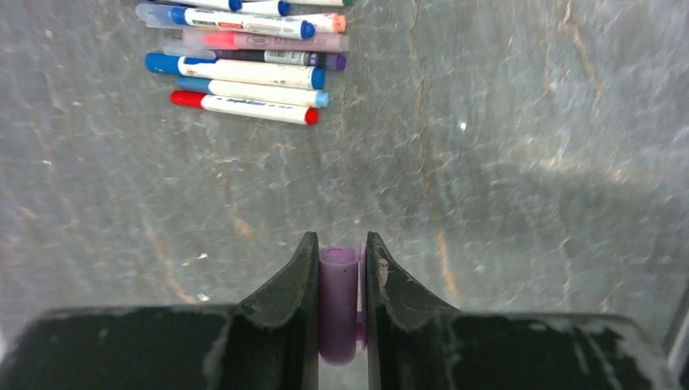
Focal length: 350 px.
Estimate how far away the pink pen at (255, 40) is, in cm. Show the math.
True size ≈ 12.1 cm
Endpoints: (182, 38), (348, 44)
Apparent size = sqrt((348 - 182)^2 + (44 - 38)^2) = 166 px
Distance = focal length * true size / apparent size = 350 * 12.1 / 166 = 25.5 cm
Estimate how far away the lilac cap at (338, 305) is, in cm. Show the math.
True size ≈ 4.2 cm
Endpoints: (338, 248), (338, 365)
Apparent size = 365 - 248 = 117 px
Distance = focal length * true size / apparent size = 350 * 4.2 / 117 = 12.6 cm
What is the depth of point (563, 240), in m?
0.245
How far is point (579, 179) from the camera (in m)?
0.231
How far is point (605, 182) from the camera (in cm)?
22.8
